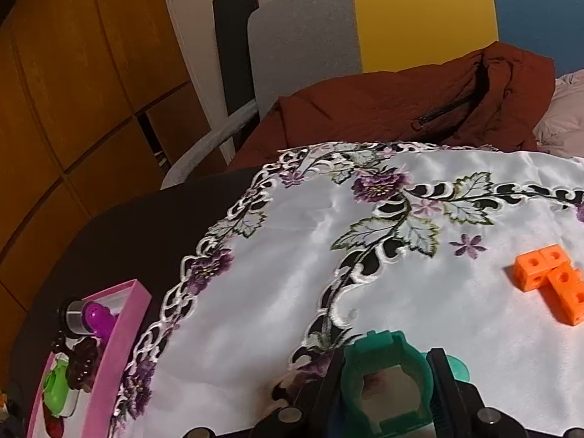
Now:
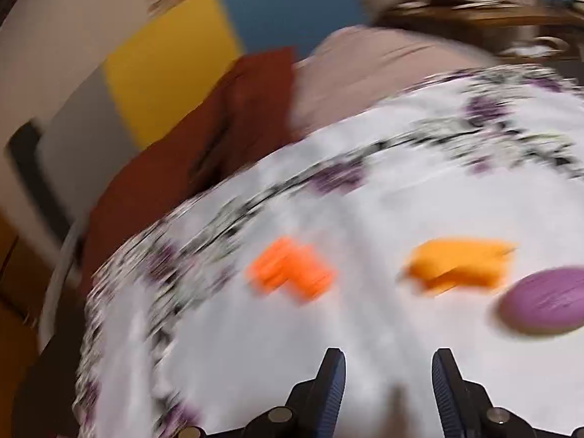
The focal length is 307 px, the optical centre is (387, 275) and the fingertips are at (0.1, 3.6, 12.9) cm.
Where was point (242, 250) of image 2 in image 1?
[495, 229]
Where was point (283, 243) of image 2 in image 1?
[558, 252]
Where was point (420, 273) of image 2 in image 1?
out of view
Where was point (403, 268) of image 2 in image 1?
out of view
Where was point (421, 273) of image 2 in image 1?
out of view
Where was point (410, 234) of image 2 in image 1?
out of view
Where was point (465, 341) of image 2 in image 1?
out of view
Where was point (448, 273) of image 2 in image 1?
out of view
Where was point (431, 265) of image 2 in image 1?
out of view
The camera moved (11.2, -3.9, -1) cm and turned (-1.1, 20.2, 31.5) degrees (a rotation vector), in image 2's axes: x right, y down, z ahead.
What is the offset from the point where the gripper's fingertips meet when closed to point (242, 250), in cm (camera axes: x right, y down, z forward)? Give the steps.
Match in image 1: (495, 229)
Lens distortion: too large to triangulate
Depth ≈ 27.4 cm
Right of the camera ≈ -14.1 cm
Down from the camera ≈ -2.4 cm
From the fingertips = (right, down, depth) - fingertips = (-14.1, -2.4, 27.4) - (0.1, 3.6, 12.9) = (-14.2, -6.0, 14.5) cm
Between the fingers? no
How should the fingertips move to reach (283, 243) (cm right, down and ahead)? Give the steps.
Match in image 1: (558, 252)
Lens distortion: too large to triangulate
Depth ≈ 24.1 cm
Right of the camera ≈ -8.6 cm
Down from the camera ≈ -2.6 cm
From the fingertips = (right, down, depth) - fingertips = (-8.6, -2.6, 24.1) - (0.1, 3.6, 12.9) = (-8.7, -6.2, 11.2) cm
Between the fingers? no
